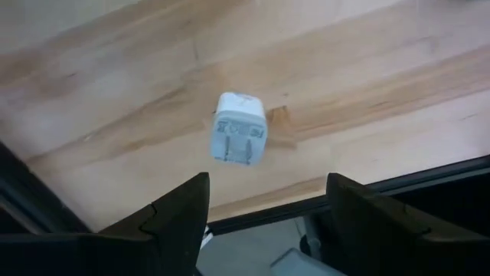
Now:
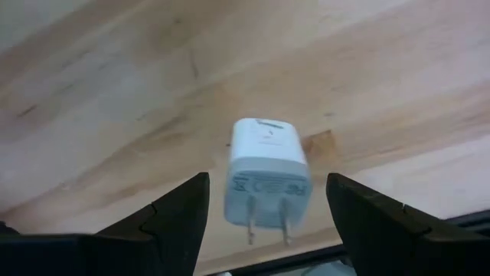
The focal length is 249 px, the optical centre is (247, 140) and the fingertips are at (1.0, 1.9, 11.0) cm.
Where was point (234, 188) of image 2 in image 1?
[217, 129]
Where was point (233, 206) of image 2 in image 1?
[215, 144]
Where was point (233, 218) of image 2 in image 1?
[215, 154]
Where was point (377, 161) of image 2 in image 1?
[318, 132]
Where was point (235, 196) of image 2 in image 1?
[217, 136]
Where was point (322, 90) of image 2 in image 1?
[281, 76]
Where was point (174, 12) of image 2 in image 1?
[189, 14]
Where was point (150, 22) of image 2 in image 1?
[170, 21]
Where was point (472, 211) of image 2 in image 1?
[388, 177]
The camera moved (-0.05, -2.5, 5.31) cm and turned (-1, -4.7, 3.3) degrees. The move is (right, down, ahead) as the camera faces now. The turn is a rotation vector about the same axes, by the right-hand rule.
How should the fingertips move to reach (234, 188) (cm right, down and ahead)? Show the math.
In image 1: (217, 129)
Lens distortion: small
Corrected for the turn = (217, 129) rotated by (1, 4.7, -3.3) degrees = (237, 126)
Disparity in y = 126 - 188 = -62 px
Pixels from centre = 126 - 140 = -14 px
Depth = (focal length · move down - pixels from centre · move ahead) / disparity = (249 · (-2.5) - (-14) · 5.31) / (-62) = (-622.5 - (-74.34)) / (-62) = -548.16 / (-62) = 8.8 cm
Right of the camera = (x - centre x) · depth / focal length = (234 - 247) · 8.8 / 249 = -0.5 cm
Down from the camera = (y - centre y) · depth / focal length = (188 - 140) · 8.8 / 249 = 1.7 cm
Offset = (right, down, depth) - fingertips = (-0.5, 1.7, 8.8) - (1.0, 1.9, 11.0) = (-1.5, -0.2, -2.2) cm
Between the fingers? yes
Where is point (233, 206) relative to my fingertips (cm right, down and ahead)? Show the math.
In image 1: (215, 144)
Lens distortion: small
Corrected for the turn = (215, 144) rotated by (1, 4.7, -3.3) degrees = (236, 141)
Disparity in y = 141 - 206 = -65 px
Pixels from centre = 141 - 140 = 1 px
Depth = (focal length · move down - pixels from centre · move ahead) / disparity = (249 · (-2.5) - 1 · 5.31) / (-65) = (-622.5 - 5.31) / (-65) = -627.81 / (-65) = 9.7 cm
Right of the camera = (x - centre x) · depth / focal length = (233 - 247) · 9.7 / 249 = -0.5 cm
Down from the camera = (y - centre y) · depth / focal length = (206 - 140) · 9.7 / 249 = 2.6 cm
Offset = (right, down, depth) - fingertips = (-0.5, 2.6, 9.7) - (1.0, 1.9, 11.0) = (-1.5, 0.7, -1.3) cm
Between the fingers? yes
